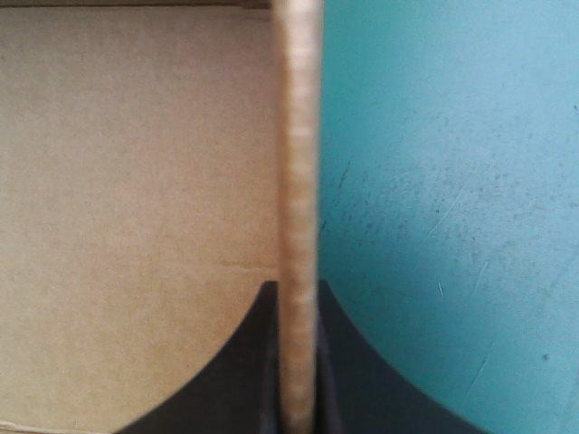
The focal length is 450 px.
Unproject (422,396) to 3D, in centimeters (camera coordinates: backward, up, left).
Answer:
(-7.0, -3.1, -2.1)

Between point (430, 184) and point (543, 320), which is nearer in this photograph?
point (543, 320)

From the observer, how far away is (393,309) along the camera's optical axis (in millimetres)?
333

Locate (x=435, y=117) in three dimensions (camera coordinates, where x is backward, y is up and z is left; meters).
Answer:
(-0.354, 0.062, -0.116)

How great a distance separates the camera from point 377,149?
1.201 ft

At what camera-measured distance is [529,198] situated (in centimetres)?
31.6

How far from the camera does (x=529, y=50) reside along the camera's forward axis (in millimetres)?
339

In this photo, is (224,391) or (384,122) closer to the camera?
(224,391)

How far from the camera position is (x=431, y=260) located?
1.087 feet

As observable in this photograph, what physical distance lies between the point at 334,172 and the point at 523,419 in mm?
216

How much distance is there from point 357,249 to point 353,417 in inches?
11.62

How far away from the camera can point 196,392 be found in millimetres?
71

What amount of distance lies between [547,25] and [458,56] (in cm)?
6.5

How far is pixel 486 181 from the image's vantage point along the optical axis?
1.081 feet

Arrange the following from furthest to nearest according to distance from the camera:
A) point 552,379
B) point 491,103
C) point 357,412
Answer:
1. point 491,103
2. point 552,379
3. point 357,412

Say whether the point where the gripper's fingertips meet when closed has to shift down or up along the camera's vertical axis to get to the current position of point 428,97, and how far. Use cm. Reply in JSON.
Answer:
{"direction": "up", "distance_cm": 11.1}

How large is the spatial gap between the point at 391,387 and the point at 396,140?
0.307 metres

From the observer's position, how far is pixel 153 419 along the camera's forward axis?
0.202 ft

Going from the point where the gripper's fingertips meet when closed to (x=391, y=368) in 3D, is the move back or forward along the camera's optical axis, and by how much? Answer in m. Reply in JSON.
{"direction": "back", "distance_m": 0.043}

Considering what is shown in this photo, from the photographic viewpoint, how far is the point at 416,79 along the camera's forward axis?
1.204 feet

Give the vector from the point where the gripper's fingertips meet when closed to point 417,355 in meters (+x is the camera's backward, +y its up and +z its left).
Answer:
(-0.198, -0.082, -0.090)

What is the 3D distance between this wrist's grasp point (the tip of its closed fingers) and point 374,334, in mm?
232

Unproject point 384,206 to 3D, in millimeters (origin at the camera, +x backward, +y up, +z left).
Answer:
(-353, -8, -75)

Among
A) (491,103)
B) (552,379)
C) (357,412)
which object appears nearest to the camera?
(357,412)

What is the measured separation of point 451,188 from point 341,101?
11.9cm

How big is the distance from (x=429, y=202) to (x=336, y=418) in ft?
0.973

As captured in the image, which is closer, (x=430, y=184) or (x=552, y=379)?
(x=552, y=379)
